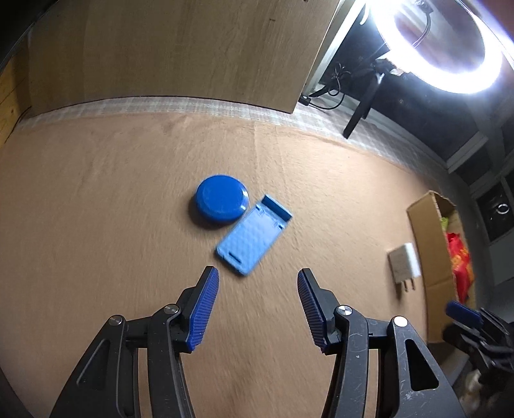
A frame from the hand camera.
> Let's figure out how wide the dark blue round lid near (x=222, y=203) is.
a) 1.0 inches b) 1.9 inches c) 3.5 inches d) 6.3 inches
b
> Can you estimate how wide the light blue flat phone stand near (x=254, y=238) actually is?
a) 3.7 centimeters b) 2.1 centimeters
a
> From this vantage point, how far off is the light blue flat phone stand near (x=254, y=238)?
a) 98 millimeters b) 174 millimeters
b
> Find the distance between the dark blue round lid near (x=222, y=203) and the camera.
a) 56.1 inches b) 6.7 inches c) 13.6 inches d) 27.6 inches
b
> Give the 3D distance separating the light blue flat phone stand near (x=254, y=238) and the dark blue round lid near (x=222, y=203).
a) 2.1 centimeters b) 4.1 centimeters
b
